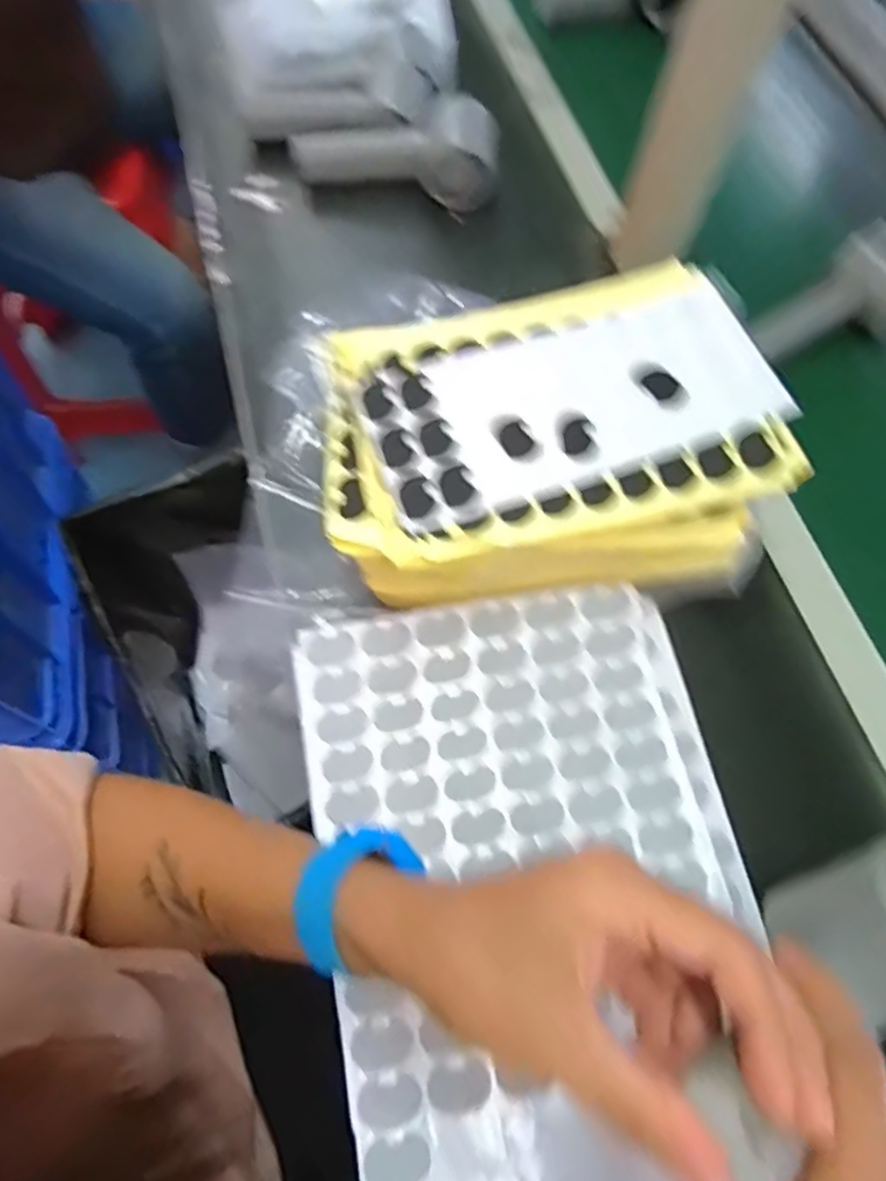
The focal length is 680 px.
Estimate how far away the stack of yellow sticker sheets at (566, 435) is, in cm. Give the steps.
Endpoints: (324, 453), (798, 413)
Actual size ≈ 27.9 cm
Size in the image = sqrt((798 - 324)^2 + (453 - 413)^2) = 476 px
Distance = focal length * actual size / size in the image = 680 * 27.9 / 476 = 39.9 cm
